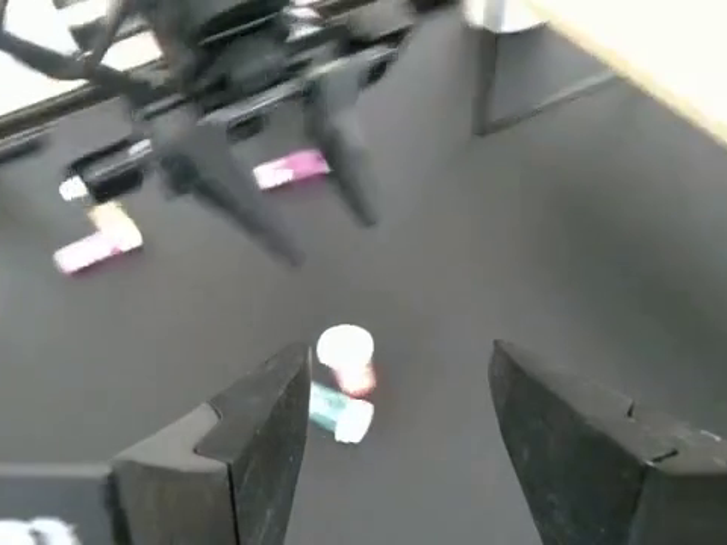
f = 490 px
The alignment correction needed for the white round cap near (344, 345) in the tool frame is 16 mm left and 90 mm down.
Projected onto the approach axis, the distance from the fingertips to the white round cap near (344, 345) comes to 170 mm.
